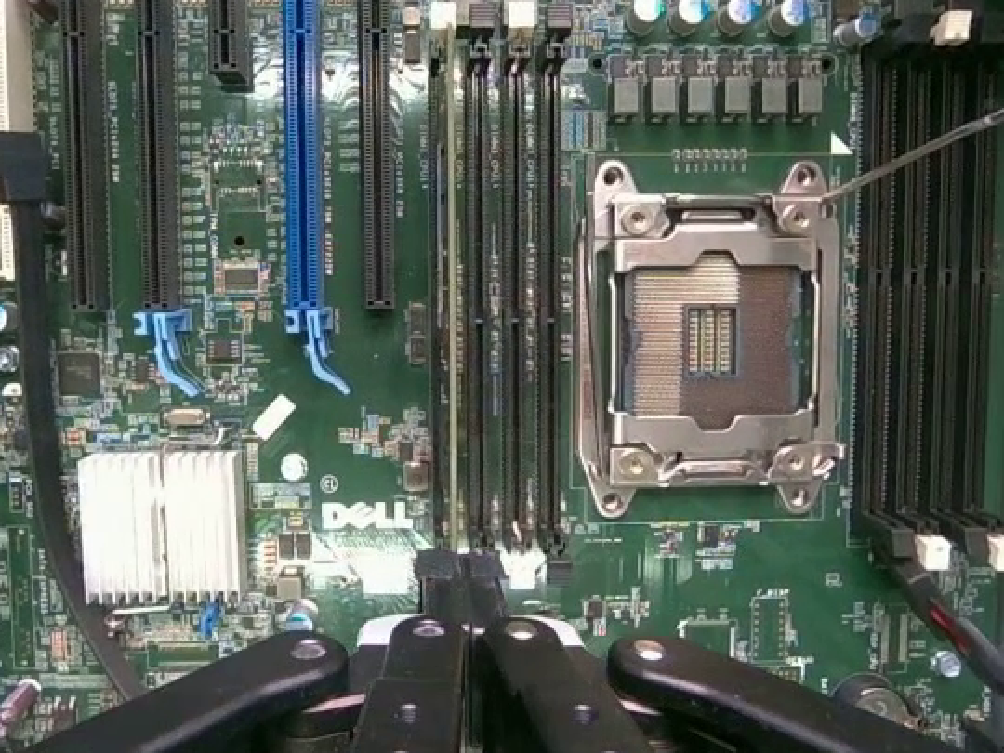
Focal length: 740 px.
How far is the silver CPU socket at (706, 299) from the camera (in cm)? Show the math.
Actual size ≈ 8.3 cm
Endpoints: (705, 196), (709, 486)
Size in pixels = √((709 − 705)² + (486 − 196)²) = 290 px
Distance from the camera = focal length × actual size ÷ size in pixels = 740 × 8.3 ÷ 290 = 21.2 cm
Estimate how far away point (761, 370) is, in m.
0.210
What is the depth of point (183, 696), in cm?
8.8
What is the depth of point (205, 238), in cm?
20.9
